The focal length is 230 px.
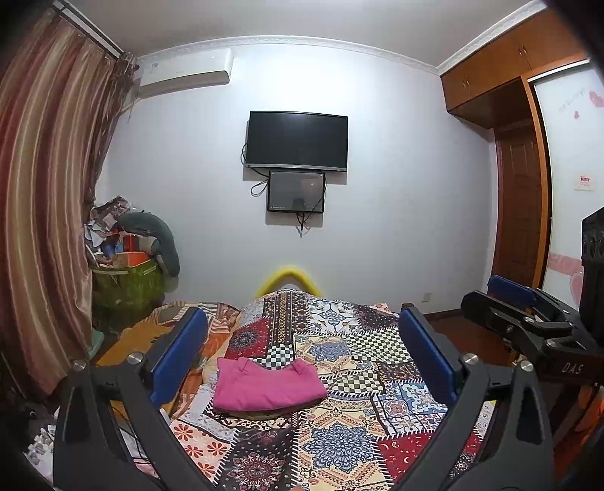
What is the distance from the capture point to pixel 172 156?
1.52m

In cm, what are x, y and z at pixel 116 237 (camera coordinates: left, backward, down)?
(135.1, -128.5, -4.3)

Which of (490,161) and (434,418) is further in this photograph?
(490,161)

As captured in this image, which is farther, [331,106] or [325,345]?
[331,106]

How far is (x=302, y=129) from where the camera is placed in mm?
1521

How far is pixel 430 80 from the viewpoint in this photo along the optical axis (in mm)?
1592

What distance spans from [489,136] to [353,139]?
1.72m

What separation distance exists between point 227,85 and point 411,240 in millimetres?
1978

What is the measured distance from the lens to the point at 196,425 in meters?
0.33

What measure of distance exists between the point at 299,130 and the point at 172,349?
5.477ft

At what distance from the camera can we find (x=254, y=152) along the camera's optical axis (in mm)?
1517

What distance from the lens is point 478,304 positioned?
0.370ft

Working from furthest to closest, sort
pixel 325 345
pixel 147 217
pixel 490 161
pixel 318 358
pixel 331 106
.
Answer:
pixel 490 161, pixel 331 106, pixel 147 217, pixel 325 345, pixel 318 358

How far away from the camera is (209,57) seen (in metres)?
1.29

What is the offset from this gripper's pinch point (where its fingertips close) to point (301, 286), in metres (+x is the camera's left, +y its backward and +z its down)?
(0.015, -1.603, 0.287)

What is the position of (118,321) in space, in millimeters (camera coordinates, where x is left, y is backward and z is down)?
(1326, -1208, 560)

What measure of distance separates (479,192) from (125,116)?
3.48 meters

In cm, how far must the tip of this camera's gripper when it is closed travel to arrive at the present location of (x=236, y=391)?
43.8

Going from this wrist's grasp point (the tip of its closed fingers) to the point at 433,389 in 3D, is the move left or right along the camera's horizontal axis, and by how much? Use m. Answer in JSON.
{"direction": "right", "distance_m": 0.058}

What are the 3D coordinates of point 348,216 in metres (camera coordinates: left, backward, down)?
(-0.342, -1.713, -0.198)

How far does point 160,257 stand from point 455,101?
2.83 metres

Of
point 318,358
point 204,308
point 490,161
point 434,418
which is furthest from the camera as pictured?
point 490,161

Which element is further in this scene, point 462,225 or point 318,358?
point 462,225

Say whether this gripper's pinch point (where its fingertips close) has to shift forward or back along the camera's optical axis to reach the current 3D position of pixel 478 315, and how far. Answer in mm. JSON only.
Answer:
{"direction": "back", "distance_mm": 20}

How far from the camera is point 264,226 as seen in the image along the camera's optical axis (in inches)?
65.69

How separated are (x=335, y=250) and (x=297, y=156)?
741 millimetres

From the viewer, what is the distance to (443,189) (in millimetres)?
1758
